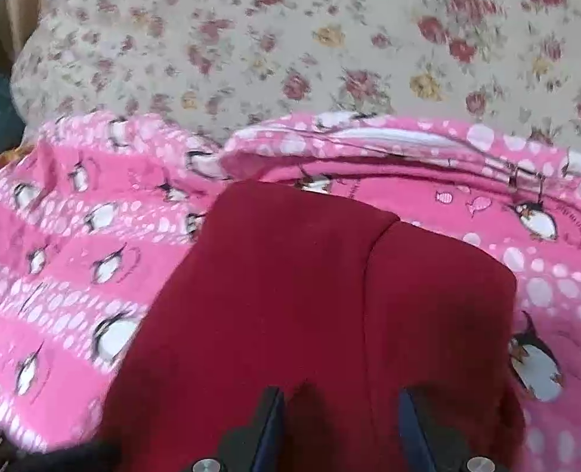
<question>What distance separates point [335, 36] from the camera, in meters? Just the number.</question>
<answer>0.307</answer>
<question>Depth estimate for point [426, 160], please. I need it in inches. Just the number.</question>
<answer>9.9</answer>
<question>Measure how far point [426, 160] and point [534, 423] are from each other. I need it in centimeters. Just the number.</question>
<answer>18.9</answer>
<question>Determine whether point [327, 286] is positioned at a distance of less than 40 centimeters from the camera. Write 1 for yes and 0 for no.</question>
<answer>1</answer>
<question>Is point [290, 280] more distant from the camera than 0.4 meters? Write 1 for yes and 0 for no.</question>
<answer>0</answer>
